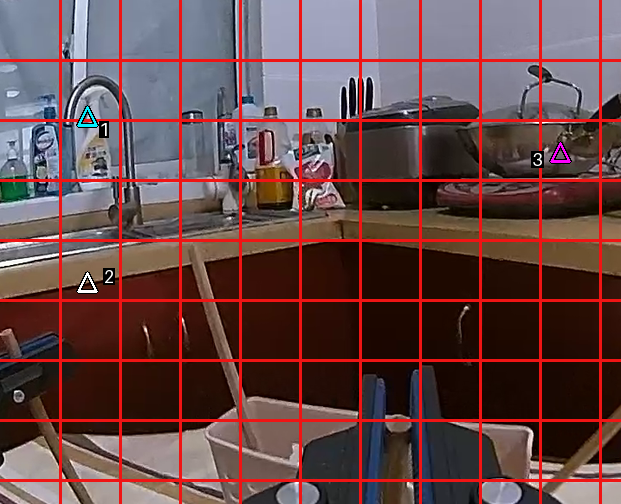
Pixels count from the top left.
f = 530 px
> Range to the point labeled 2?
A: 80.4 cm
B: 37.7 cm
A
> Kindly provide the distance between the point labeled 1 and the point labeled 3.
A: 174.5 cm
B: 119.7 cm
B
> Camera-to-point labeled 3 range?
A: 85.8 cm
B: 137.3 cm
A
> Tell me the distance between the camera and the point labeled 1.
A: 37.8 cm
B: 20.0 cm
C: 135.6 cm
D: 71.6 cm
C
